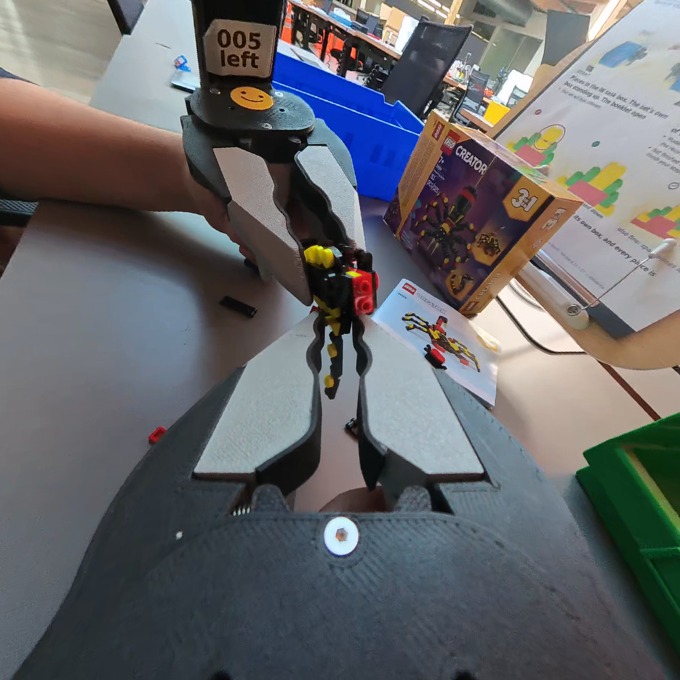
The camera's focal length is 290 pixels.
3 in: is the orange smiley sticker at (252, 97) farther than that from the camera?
Yes.
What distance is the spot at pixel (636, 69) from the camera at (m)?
0.293 m.
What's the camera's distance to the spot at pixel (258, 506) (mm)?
57 mm.
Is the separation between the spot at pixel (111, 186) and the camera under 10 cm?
No.
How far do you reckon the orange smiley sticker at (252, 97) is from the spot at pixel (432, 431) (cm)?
21.7 cm.
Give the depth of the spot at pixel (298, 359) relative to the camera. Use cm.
9.9 cm.
